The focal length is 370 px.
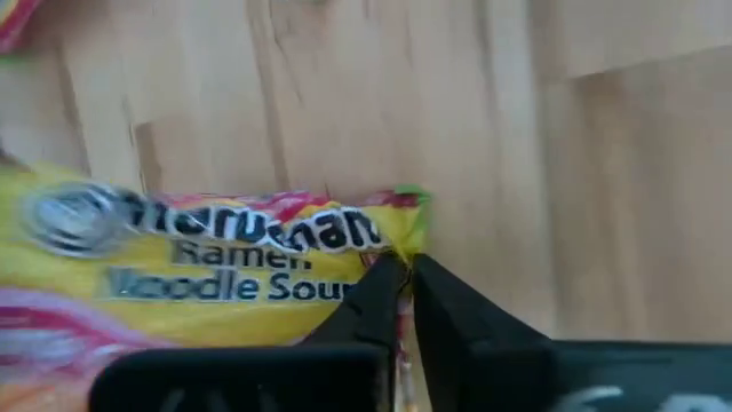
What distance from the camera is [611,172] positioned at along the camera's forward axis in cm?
9.8

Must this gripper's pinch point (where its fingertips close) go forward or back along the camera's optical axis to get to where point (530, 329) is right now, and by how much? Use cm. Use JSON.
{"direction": "back", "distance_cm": 4.5}

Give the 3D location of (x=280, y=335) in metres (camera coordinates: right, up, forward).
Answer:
(-0.026, -0.036, 0.102)

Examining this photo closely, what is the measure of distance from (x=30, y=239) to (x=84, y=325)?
2.8 centimetres

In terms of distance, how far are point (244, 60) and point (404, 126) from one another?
0.237ft

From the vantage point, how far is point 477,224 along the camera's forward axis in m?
0.115

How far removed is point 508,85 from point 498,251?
49 mm

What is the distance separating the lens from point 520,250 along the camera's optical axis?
0.362ft

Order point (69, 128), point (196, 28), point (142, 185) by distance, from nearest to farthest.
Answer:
point (196, 28) < point (142, 185) < point (69, 128)

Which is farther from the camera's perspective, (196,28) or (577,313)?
(196,28)

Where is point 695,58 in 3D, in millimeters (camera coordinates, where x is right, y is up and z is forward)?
(76, 35, 87)

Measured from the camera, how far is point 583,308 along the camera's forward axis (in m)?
0.105

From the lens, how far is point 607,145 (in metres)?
0.097

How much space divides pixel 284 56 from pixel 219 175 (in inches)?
2.30

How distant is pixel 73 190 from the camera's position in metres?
0.102

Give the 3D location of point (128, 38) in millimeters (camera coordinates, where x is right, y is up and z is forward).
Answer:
(-114, 78, 171)

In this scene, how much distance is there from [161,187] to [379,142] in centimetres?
11.6

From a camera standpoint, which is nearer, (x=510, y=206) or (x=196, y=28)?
(x=510, y=206)

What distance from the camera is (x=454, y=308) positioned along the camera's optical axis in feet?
0.234

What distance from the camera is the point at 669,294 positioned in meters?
0.096

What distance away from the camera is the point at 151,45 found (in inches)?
6.50

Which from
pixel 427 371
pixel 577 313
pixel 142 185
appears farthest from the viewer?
pixel 142 185

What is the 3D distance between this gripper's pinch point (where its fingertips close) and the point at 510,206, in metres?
0.035

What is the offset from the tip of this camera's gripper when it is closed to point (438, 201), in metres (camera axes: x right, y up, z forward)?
(0.010, 0.020, 0.010)

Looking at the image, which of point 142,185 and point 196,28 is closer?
point 196,28

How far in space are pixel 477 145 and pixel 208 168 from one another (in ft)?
0.375

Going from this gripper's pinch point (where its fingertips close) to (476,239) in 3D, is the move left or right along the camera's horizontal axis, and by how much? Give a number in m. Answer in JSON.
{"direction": "right", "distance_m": 0.021}
